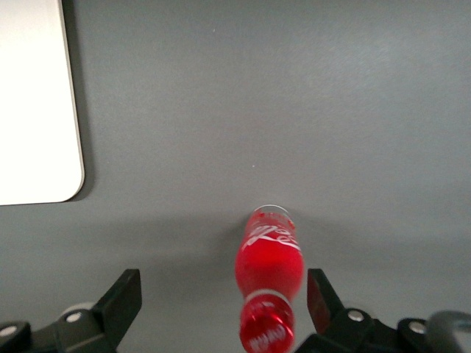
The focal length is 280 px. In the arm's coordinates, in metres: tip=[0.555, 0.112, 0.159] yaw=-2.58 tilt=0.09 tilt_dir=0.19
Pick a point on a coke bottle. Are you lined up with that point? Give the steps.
Coke bottle: pixel (268, 259)
Going straight down, the gripper lands at: (243, 211)
Gap right in the image: about 0.027 m
Gap up in the image: about -0.003 m
Image right, in the arm's axes = (cos(yaw), sin(yaw)) = (cos(-2.58), sin(-2.58)) = (-0.846, -0.533)
Image up, in the arm's axes = (-sin(yaw), cos(yaw)) = (0.533, -0.846)
Move = gap right * image right + gap up * image up = 0.027 * (-0.846, -0.533) + (-0.003) * (0.533, -0.846) = (-0.024, -0.012) m
New position = tip + move = (0.555, 0.112) + (-0.024, -0.012) = (0.531, 0.100) m
Distance to move = sqrt((-0.024)^2 + (-0.012)^2) = 0.027 m
Lined up (within 0.02 m)? 0.027 >= 0.02, so no
